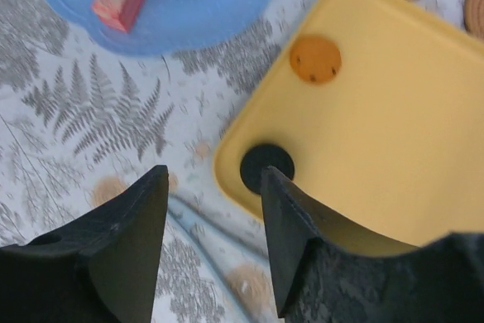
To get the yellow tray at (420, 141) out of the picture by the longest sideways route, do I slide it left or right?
left
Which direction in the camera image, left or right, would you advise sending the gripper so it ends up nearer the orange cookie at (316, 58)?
right
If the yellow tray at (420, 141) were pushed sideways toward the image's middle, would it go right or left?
left
